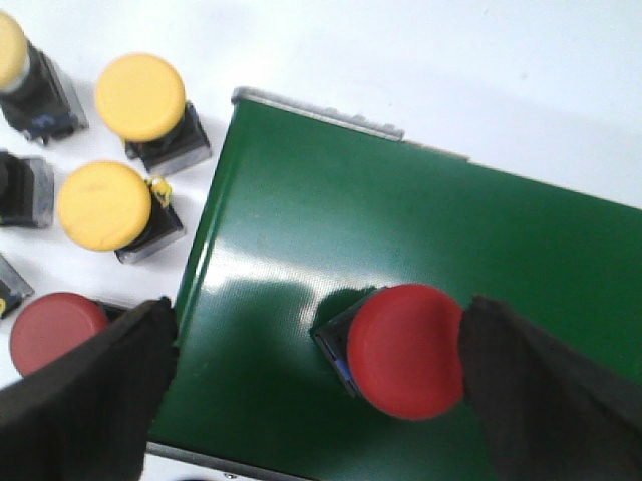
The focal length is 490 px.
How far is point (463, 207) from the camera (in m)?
0.226
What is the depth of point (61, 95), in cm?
25.8
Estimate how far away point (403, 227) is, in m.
0.223
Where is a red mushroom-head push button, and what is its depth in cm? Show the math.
Pixel: (406, 351)
Edge pixels: (369, 294), (444, 411)
Size in pixels = √((444 − 369)² + (411 − 294)²) = 139 px
True size ≈ 4.0 cm
Distance from the camera = focal length × true size ÷ size in pixels = 490 × 4.0 ÷ 139 = 14.1 cm
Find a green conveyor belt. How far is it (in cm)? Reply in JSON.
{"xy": [302, 230], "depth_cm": 21.9}
